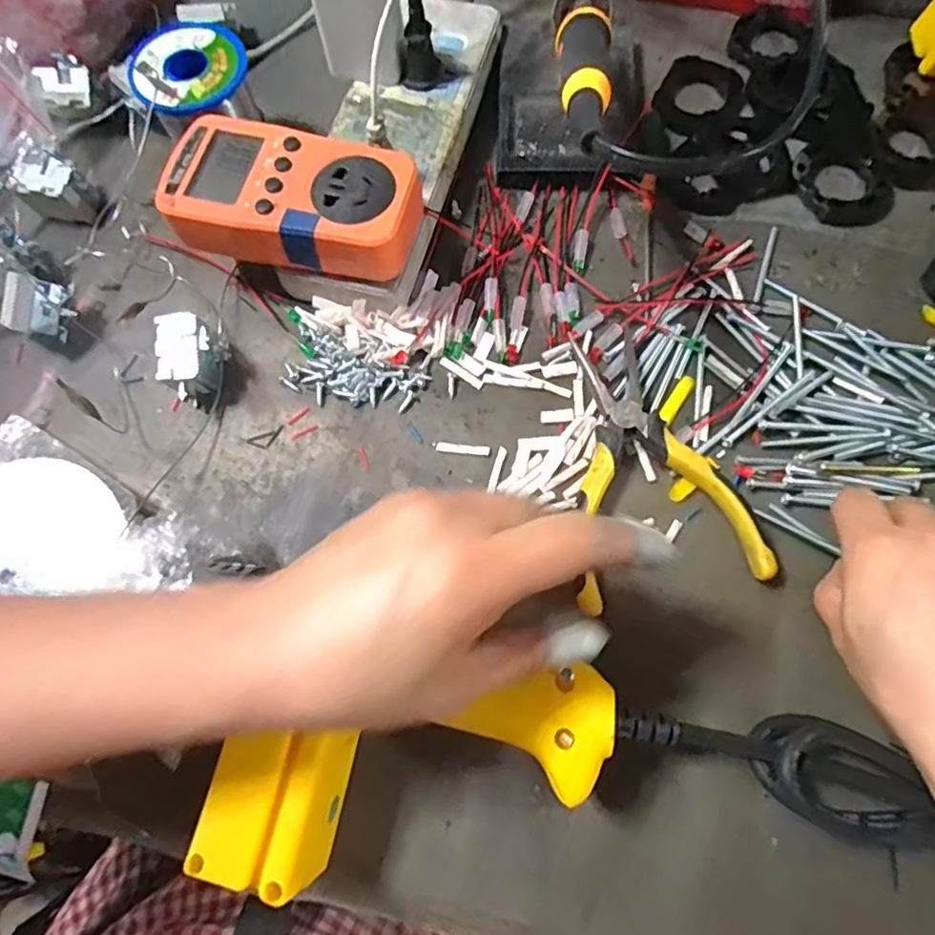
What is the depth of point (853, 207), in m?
0.362
